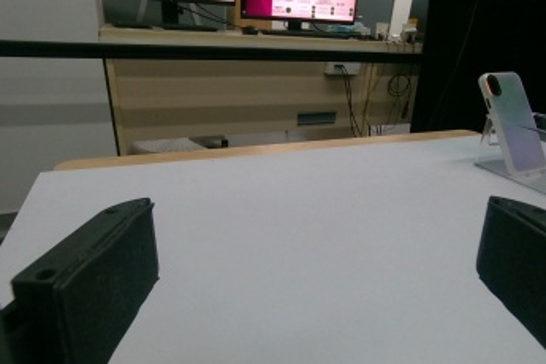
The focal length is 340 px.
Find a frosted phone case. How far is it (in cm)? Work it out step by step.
Position in the image: (510, 113)
Edges: (497, 73), (530, 173)
Size in pixels = sqrt((530 - 497)^2 + (173 - 73)^2) = 105 px
Actual size ≈ 14.9 cm
Depth = focal length * actual size / size in pixels = 340 * 14.9 / 105 = 48.2 cm
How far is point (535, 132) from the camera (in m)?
0.424
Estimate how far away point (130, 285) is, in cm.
7.9
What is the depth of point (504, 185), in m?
0.435
